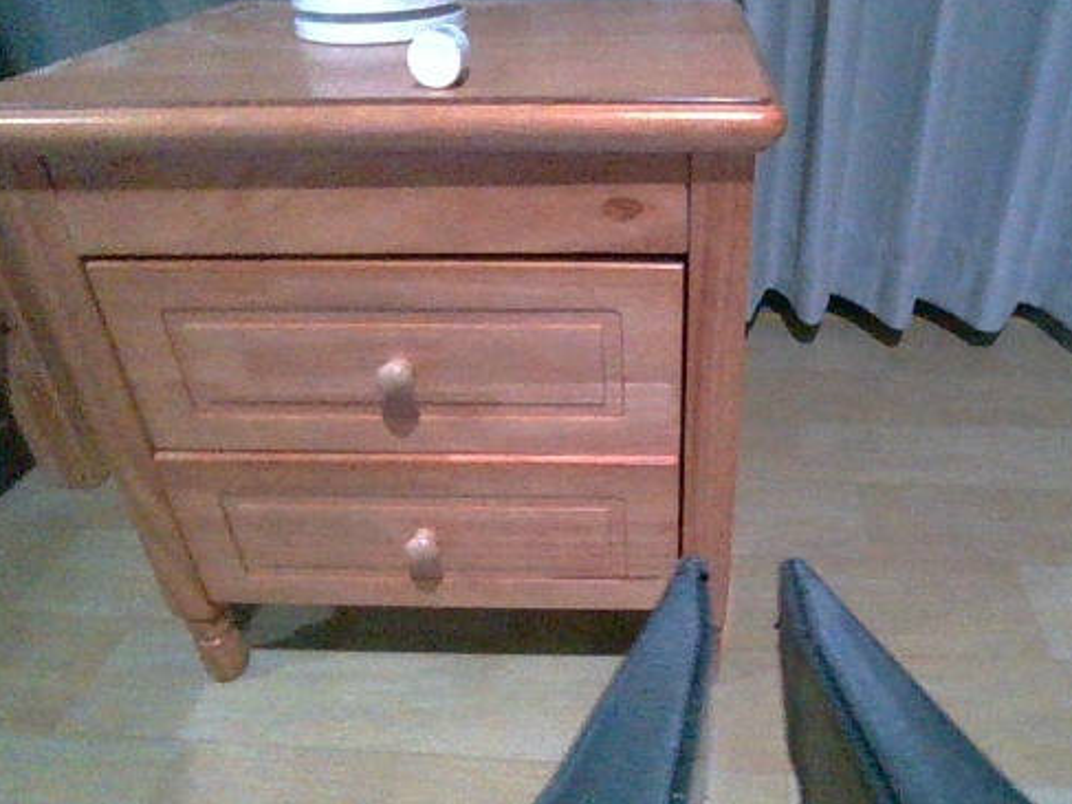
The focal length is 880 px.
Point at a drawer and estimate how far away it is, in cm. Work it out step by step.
Position in the image: (247, 355)
Opposite edges: (119, 356), (680, 359)
Span in pixels = √((680 - 119)² + (359 - 356)²) = 561 px
Physical span ≈ 38.2 cm
Distance from the camera = focal length × physical span / span in pixels = 880 × 38.2 / 561 = 59.9 cm
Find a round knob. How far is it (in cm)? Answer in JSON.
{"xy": [392, 377], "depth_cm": 58.7}
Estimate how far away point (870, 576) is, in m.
0.89
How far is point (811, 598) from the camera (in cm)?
9.0
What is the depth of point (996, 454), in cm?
104.7
